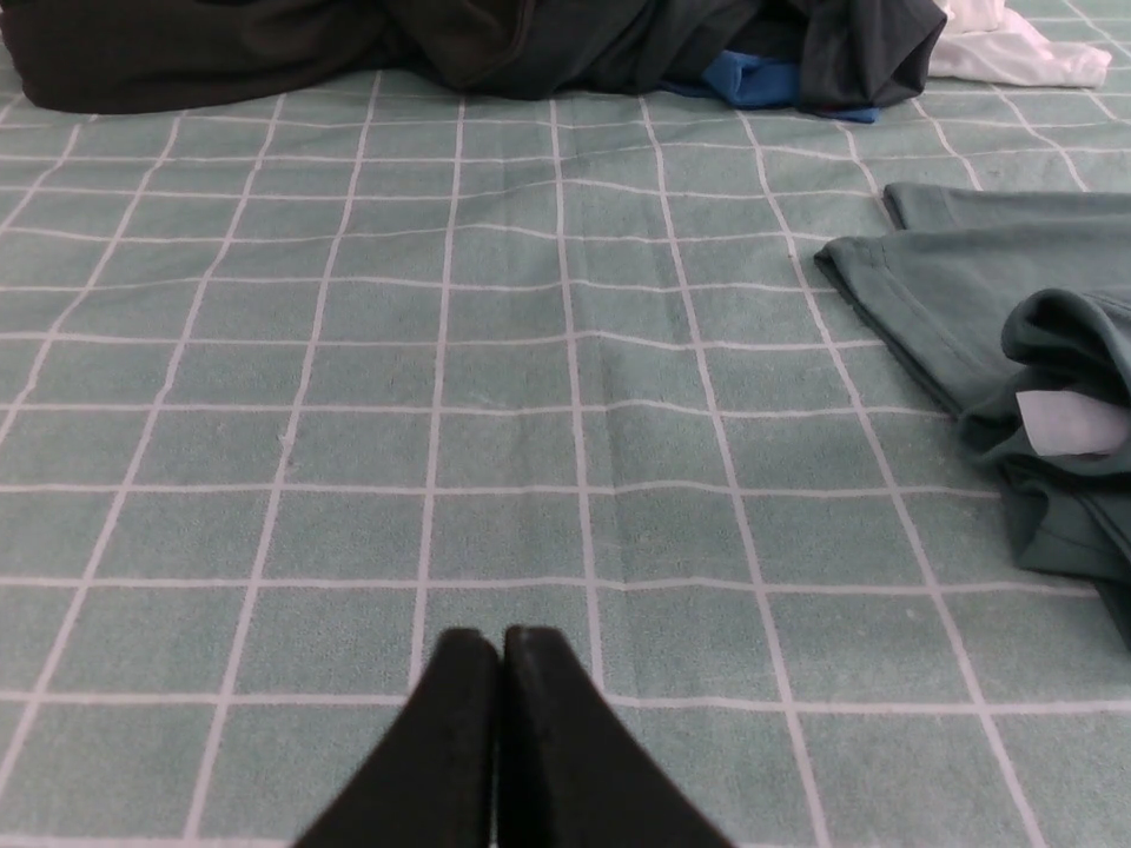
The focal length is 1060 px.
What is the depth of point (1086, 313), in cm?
27.8
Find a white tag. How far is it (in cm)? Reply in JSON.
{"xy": [1073, 425], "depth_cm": 27.8}
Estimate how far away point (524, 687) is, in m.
0.10
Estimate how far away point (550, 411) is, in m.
0.36
